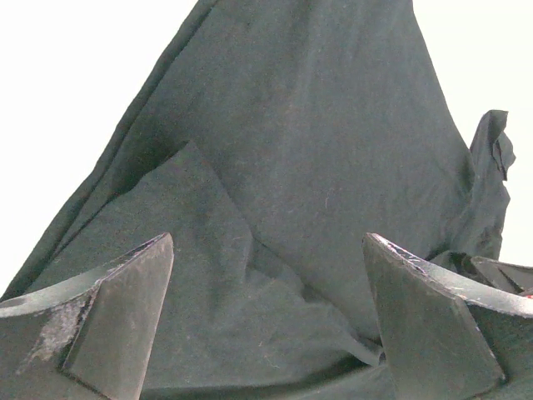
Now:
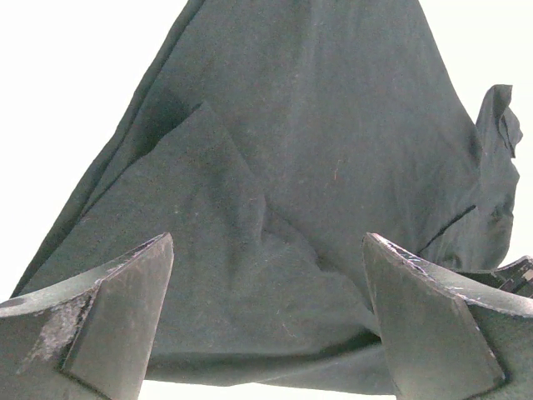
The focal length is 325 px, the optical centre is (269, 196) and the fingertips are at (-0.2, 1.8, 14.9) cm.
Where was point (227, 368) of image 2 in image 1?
out of view
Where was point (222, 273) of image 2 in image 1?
[204, 308]
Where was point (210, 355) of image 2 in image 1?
[186, 389]
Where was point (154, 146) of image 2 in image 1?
[135, 184]
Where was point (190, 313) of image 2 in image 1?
[168, 349]
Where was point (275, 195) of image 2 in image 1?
[262, 226]
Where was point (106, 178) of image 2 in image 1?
[82, 216]
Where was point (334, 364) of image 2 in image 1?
[316, 393]
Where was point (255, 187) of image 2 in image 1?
[240, 225]
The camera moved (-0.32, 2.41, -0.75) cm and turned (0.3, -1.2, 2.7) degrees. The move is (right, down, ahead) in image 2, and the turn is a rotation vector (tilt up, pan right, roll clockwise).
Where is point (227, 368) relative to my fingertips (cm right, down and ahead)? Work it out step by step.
Match in image 1: out of view, so can't triangulate
Depth by eye ≈ 23.7 cm
Right of the camera ≈ -3.1 cm
Down from the camera ≈ 12.8 cm
From the fingertips = (right, down, depth) - fingertips = (-3.1, 12.8, 23.7) - (-0.2, 1.8, 14.9) = (-2.9, 11.0, 8.8) cm
Between the fingers? no
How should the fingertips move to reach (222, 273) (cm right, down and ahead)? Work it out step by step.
Match in image 1: (204, 308)
Lens distortion: small
Corrected for the turn = (204, 308) rotated by (-0.3, 1.2, -2.7) degrees = (216, 312)
Parallax in y = 312 - 273 = 39 px
Pixels from centre = 312 - 196 = 116 px
Depth = (focal length × move down - pixels from centre × move ahead) / parallax = (325 × 2.41 - 116 × (-0.75)) / 39 = (783.25 - (-87)) / 39 = 870.25 / 39 = 22.3 cm
Right of the camera = (x - centre x) × depth / focal length = (222 - 269) × 22.3 / 325 = -3.2 cm
Down from the camera = (y - centre y) × depth / focal length = (273 - 196) × 22.3 / 325 = 5.3 cm
From the fingertips = (right, down, depth) - fingertips = (-3.2, 5.3, 22.3) - (-0.2, 1.8, 14.9) = (-3.0, 3.5, 7.4) cm
Between the fingers? no
